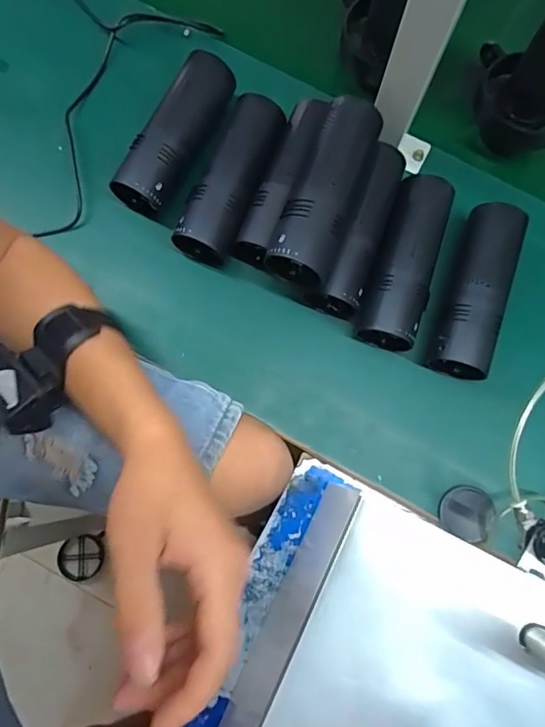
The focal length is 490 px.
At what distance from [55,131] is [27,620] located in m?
1.002

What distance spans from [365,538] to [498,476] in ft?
0.665

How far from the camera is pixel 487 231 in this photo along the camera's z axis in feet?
1.513

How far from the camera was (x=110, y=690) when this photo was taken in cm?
104.3

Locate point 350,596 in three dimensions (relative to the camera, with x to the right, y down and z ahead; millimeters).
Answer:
(50, 150, 316)

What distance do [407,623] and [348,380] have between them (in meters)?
0.228

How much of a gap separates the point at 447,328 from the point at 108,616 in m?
1.035

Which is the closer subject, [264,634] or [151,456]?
[151,456]

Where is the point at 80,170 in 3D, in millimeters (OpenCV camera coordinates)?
(-198, -198, 504)

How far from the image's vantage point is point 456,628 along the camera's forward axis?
312mm

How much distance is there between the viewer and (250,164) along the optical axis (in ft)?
1.594

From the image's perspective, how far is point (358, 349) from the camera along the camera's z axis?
1.597 ft

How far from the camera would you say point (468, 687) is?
0.306 metres

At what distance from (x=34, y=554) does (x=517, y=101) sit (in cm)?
122.5

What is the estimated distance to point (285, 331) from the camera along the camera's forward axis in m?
0.497

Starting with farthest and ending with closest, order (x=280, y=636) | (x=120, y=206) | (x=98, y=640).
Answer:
(x=98, y=640)
(x=120, y=206)
(x=280, y=636)

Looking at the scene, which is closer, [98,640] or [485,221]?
[485,221]

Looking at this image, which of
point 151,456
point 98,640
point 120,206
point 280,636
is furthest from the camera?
point 98,640

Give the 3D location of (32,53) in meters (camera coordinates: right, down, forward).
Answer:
(-0.266, -0.344, 0.544)

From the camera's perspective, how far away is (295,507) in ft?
1.530

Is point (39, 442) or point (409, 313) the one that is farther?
point (409, 313)

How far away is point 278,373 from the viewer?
1.631ft

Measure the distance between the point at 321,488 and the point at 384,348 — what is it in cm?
14.9
